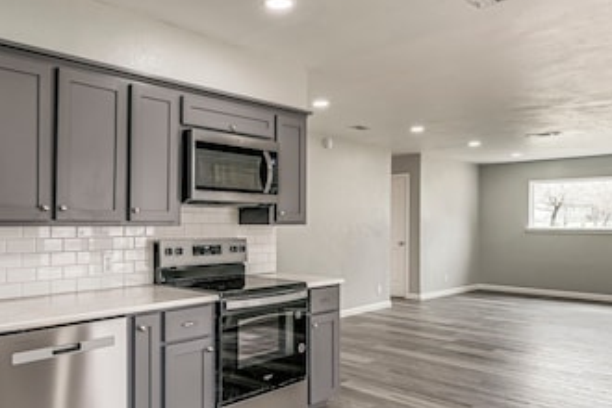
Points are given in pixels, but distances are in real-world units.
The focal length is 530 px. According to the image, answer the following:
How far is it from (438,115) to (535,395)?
119 inches

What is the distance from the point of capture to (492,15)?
331 centimetres

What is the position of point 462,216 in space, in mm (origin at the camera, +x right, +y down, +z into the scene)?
(2843, 242, 10364)

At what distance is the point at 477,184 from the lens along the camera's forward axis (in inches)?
428

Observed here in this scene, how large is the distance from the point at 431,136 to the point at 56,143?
19.0ft

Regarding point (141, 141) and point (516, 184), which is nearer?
point (141, 141)

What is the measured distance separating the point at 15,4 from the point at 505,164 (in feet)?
31.5

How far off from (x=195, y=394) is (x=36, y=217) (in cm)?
126

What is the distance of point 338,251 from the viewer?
24.8ft

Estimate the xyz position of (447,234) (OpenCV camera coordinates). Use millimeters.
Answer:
(2466, 562, 9902)

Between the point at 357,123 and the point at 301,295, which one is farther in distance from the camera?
the point at 357,123

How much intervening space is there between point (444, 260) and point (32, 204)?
8321 millimetres

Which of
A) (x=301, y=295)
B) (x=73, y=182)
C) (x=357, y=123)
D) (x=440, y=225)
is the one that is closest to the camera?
(x=73, y=182)

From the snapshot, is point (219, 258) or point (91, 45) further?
point (219, 258)

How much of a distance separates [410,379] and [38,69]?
3.83 meters

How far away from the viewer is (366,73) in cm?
443

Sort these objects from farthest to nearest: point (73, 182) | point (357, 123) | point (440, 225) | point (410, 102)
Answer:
point (440, 225)
point (357, 123)
point (410, 102)
point (73, 182)

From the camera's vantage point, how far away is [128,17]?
9.91 feet

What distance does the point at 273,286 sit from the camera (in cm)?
328

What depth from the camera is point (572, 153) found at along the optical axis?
30.4ft

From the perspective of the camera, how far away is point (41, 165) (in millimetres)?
2491

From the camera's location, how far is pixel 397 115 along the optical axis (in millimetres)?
6106

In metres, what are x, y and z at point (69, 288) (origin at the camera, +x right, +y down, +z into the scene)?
(-1.35, 0.48, 2.87)
